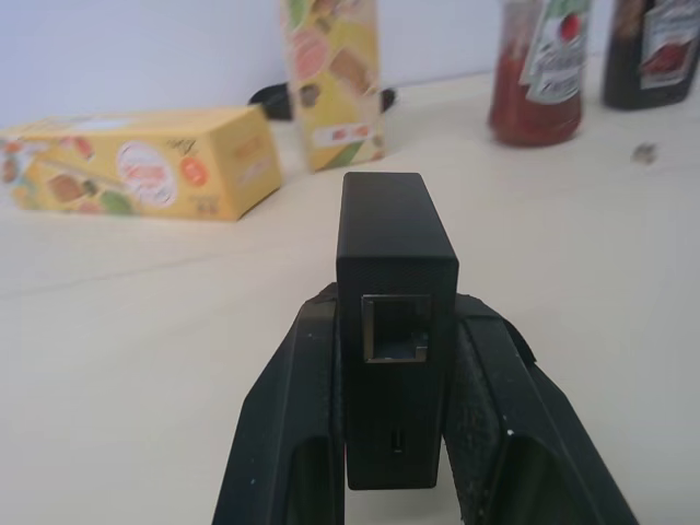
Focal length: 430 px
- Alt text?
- A gripper holds a black rectangular object above a pale table, with cartons and sauce bottles in the background.
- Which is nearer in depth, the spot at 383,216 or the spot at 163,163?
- the spot at 383,216
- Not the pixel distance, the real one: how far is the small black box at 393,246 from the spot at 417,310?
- 11 mm
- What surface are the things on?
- A pale, off-white tabletop
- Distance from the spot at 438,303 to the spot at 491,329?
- 11 mm
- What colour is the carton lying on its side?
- The carton lying on its side is mostly yellow.
